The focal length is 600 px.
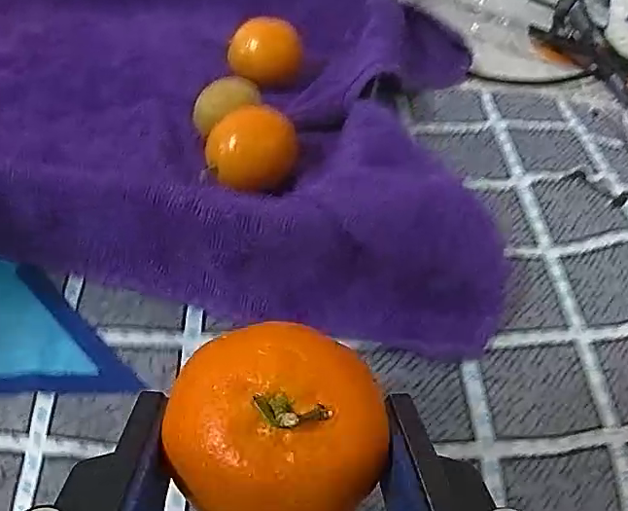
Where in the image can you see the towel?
(89, 160)

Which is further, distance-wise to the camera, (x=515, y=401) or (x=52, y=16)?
(x=52, y=16)

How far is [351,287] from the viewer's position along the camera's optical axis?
0.573 feet

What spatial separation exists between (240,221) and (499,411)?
0.309 feet

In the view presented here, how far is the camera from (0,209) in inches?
7.12

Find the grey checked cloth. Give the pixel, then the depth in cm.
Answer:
(605, 276), 20.3 cm

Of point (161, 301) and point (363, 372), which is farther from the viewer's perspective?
point (161, 301)

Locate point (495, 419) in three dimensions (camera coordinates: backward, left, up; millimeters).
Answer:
(-166, -54, -48)

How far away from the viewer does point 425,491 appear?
3.37 inches

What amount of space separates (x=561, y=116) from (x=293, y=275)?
18.1cm

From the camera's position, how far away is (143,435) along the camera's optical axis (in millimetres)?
97

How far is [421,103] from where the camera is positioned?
27.8 centimetres

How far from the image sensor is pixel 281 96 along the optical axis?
0.881ft

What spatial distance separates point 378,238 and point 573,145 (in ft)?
0.471

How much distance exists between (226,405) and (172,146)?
161mm

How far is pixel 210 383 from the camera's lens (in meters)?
0.100

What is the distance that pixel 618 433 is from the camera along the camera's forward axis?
16.1 cm

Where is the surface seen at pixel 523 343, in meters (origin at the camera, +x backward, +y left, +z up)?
(-0.186, -0.068, -0.028)
